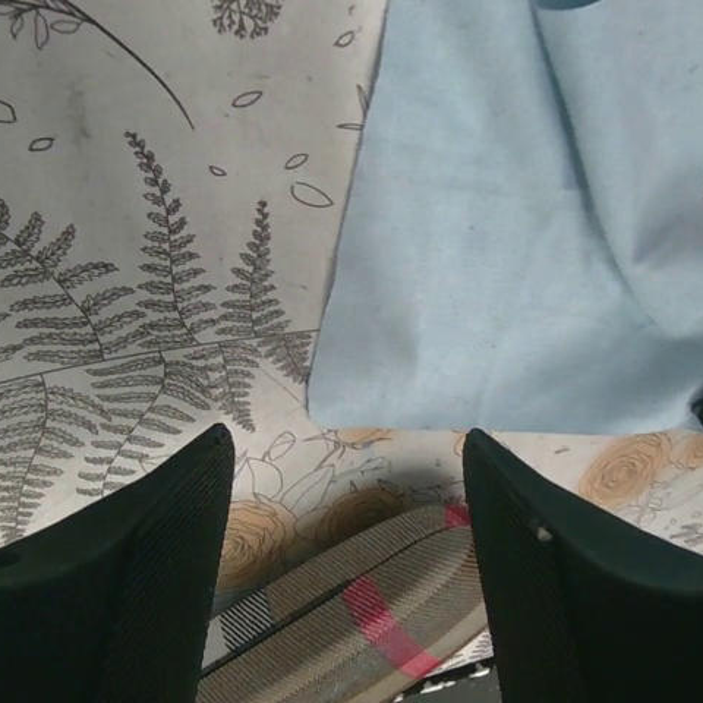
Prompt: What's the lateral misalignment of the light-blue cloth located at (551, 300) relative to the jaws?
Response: Right 55 millimetres

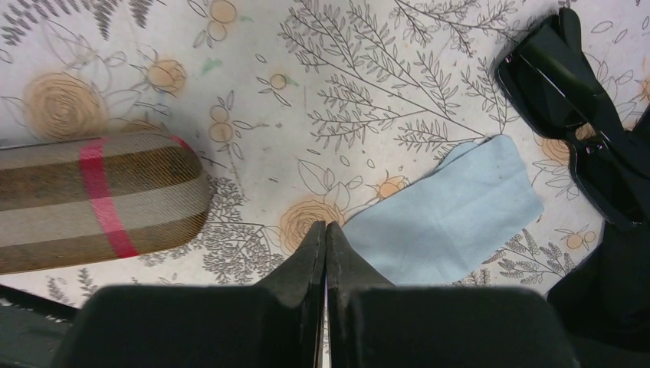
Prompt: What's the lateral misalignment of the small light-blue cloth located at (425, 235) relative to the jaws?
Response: Right 63 millimetres

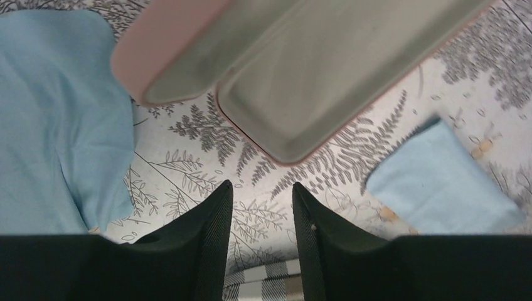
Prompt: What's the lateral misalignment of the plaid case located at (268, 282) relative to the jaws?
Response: Right 3 millimetres

